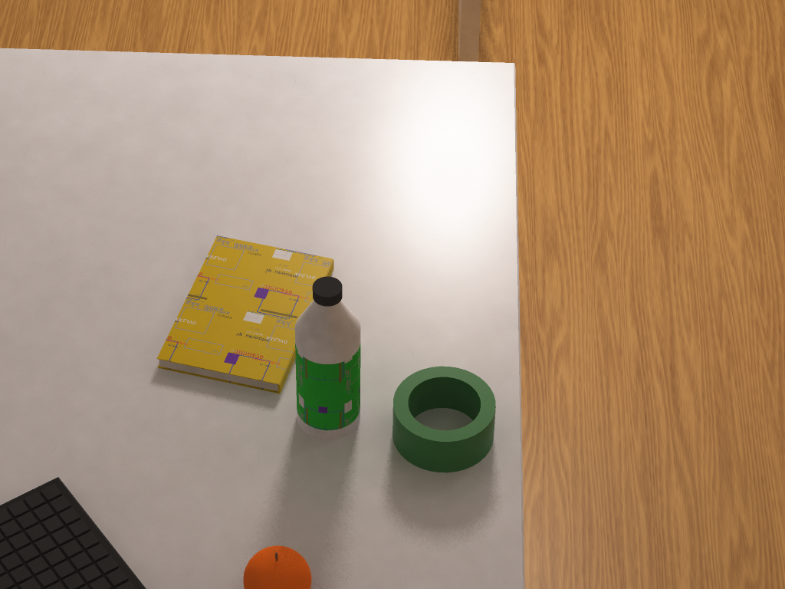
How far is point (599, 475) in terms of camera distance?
10.387 ft

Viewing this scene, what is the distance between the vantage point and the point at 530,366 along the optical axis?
3.319 meters

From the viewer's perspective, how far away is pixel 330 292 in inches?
86.98

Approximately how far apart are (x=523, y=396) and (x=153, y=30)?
1.069m

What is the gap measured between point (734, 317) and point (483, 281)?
0.996m

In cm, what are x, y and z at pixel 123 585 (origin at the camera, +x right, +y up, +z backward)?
(-26.3, -28.5, -216.2)

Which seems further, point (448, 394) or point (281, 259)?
point (281, 259)

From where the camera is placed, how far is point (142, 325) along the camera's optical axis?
2443 mm

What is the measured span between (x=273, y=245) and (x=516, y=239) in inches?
11.05

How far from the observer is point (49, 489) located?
2249mm

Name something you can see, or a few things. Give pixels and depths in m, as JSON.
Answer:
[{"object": "bottle", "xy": [327, 363], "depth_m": 2.245}]

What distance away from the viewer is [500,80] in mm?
2761

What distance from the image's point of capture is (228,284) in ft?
8.106

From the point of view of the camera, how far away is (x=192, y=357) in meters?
2.389

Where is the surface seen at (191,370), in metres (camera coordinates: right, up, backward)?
(-0.218, -0.083, -2.389)

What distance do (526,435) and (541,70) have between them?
852 mm

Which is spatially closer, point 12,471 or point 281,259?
point 12,471

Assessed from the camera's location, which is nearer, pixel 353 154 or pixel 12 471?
pixel 12 471
